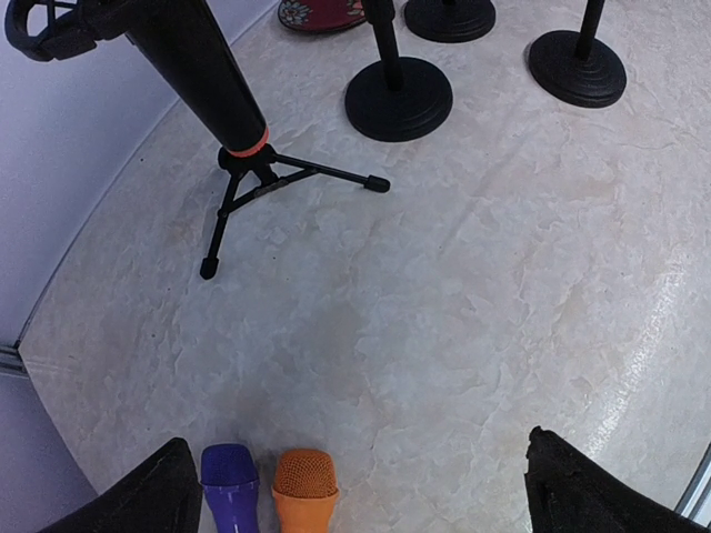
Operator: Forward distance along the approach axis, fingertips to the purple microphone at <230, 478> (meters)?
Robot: 0.098 meters.
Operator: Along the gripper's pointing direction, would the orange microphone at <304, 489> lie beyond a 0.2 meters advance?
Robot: No.
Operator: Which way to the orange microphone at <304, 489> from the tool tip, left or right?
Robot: Left, that's it.
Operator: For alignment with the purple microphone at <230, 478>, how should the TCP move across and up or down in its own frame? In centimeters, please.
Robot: Move 9.5 centimeters left and 16.7 centimeters down.
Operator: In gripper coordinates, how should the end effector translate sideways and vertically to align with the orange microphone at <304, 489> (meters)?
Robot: Move 0.037 meters left and 0.157 meters down.
